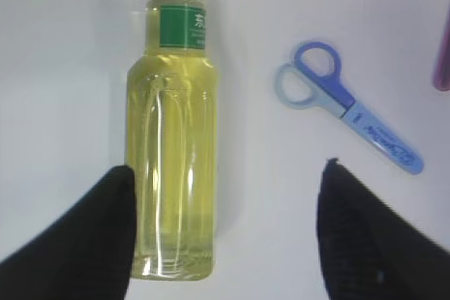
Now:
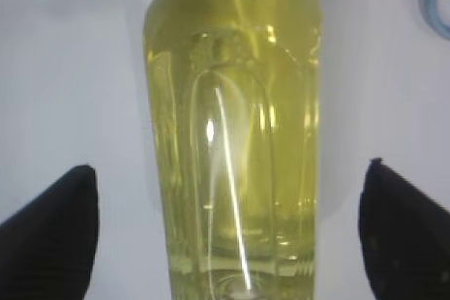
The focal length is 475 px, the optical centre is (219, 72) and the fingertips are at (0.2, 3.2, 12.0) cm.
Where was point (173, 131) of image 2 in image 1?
[139, 122]
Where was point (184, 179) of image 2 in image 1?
[142, 146]
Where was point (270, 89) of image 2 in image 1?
[192, 107]
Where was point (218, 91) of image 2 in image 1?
[165, 101]
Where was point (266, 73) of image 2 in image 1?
[190, 97]
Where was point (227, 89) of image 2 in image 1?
[170, 100]
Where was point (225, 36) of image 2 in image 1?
[170, 75]
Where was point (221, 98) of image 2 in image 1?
[166, 104]
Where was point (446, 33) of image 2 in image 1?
[287, 103]
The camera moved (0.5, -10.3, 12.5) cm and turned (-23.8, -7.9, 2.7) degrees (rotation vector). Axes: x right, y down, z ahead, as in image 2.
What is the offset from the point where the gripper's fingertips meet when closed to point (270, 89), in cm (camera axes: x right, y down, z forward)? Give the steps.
Match in image 1: (192, 107)
Lens distortion: small
With the camera's turn undone = (192, 107) rotated by (23.8, 7.9, -2.7) degrees = (256, -98)
Parallax in y = -98 − 89 = -187 px
Pixels from centre = -98 − 72 = -170 px
Depth = (focal length × move down − pixels from centre × move ahead) ÷ parallax = (475 × (-10.3) − (-170) × 12.5) ÷ (-187) = (-4892.5 − (-2125)) ÷ (-187) = -2767.5 ÷ (-187) = 14.8 cm
Right of the camera = (x − centre x) × depth ÷ focal length = (270 − 219) × 14.8 ÷ 475 = 1.6 cm
Down from the camera = (y − centre y) × depth ÷ focal length = (89 − 72) × 14.8 ÷ 475 = 0.5 cm
From the fingertips = (right, down, depth) − fingertips = (1.6, 0.5, 14.8) − (0.2, 3.2, 12.0) = (1.4, -2.7, 2.8) cm
Between the fingers? no
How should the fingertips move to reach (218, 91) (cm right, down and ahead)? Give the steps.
Match in image 1: (165, 101)
Lens distortion: small
With the camera's turn undone = (165, 101) rotated by (23.8, 7.9, -2.7) degrees = (227, -102)
Parallax in y = -102 − 91 = -193 px
Pixels from centre = -102 − 72 = -174 px
Depth = (focal length × move down − pixels from centre × move ahead) ÷ parallax = (475 × (-10.3) − (-174) × 12.5) ÷ (-193) = (-4892.5 − (-2175)) ÷ (-193) = -2717.5 ÷ (-193) = 14.1 cm
Right of the camera = (x − centre x) × depth ÷ focal length = (218 − 219) × 14.1 ÷ 475 = 0.0 cm
Down from the camera = (y − centre y) × depth ÷ focal length = (91 − 72) × 14.1 ÷ 475 = 0.6 cm
From the fingertips = (right, down, depth) − fingertips = (0.0, 0.6, 14.1) − (0.2, 3.2, 12.0) = (-0.2, -2.6, 2.1) cm
Between the fingers? no
